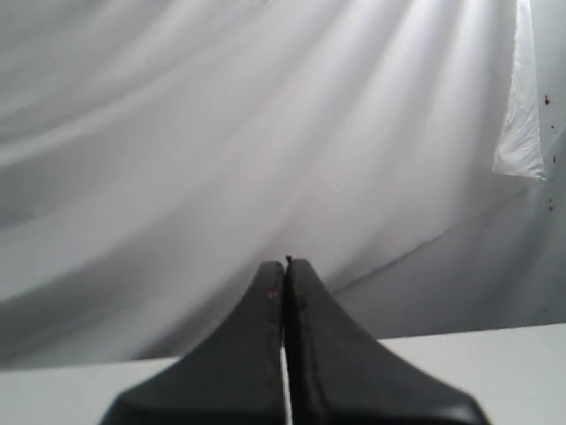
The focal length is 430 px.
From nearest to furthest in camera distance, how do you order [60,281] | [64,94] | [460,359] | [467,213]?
[460,359]
[64,94]
[60,281]
[467,213]

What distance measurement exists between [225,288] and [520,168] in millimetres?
733

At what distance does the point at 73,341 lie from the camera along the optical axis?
0.943 m

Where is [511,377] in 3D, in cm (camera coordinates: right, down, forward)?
(32.5, 26.0, 62.1)

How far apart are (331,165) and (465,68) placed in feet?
1.189

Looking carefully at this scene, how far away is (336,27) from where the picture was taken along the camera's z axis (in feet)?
3.005

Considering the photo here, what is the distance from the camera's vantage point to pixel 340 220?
1004 millimetres

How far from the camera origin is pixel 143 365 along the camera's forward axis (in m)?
0.744

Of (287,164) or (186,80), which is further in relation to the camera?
(287,164)

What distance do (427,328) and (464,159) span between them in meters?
0.431

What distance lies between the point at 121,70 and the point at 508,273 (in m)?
1.016

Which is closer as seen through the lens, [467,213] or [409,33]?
[409,33]

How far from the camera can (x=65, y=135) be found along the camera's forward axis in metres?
0.866

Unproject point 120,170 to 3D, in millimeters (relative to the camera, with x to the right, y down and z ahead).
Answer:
(-327, -46, 891)

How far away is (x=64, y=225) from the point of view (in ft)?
2.930

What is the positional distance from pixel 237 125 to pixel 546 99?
2.327 ft

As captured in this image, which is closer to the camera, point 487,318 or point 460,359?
point 460,359

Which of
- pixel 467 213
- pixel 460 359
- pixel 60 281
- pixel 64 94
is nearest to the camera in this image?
pixel 460 359

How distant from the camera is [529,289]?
3.663ft

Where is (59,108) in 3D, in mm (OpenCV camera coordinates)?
(-429, -164, 851)

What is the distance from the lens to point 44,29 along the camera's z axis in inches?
32.46

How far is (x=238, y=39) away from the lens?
2.907 feet

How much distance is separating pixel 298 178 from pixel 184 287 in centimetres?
34.7
